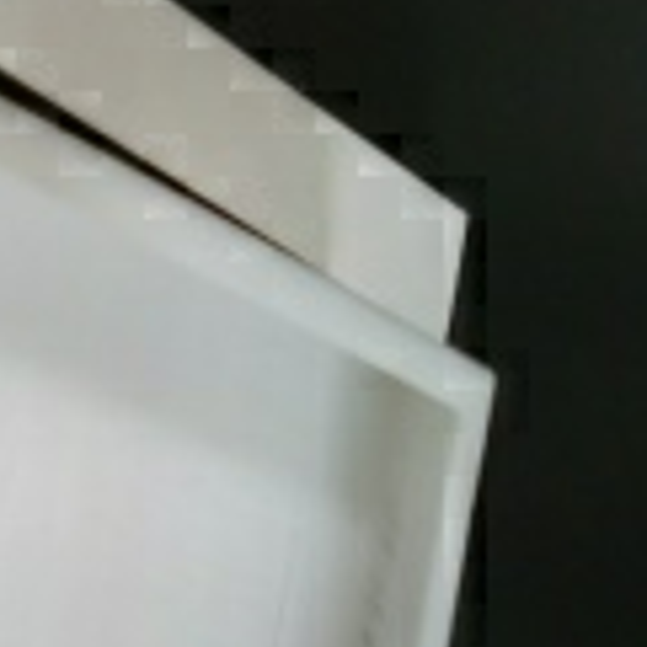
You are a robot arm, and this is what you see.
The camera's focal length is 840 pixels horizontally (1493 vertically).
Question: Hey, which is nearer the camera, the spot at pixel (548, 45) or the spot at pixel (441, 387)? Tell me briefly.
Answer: Looks like the spot at pixel (441, 387).

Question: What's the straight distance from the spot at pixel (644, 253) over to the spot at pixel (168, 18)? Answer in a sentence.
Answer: They're about 15.1 centimeters apart.

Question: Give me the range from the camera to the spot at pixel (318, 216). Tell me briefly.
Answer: Around 19.9 centimeters.

